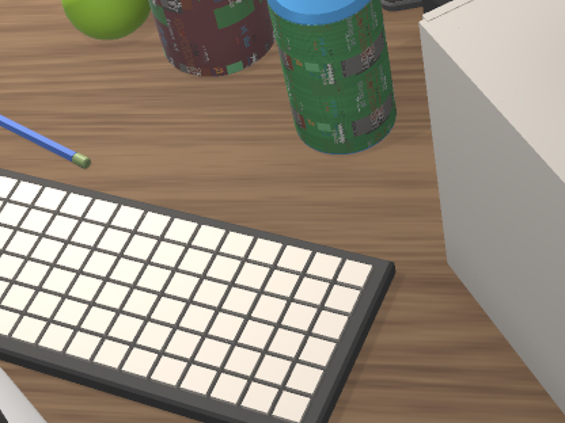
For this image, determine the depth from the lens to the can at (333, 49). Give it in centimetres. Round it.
86 cm
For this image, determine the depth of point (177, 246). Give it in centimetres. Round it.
88 cm
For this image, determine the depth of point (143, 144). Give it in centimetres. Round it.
97 cm
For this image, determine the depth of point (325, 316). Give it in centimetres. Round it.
83 cm
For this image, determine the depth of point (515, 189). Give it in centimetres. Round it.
70 cm
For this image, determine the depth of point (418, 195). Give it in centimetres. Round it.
90 cm
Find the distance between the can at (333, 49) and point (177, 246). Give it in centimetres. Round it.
15 cm
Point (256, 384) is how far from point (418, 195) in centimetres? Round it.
17 cm
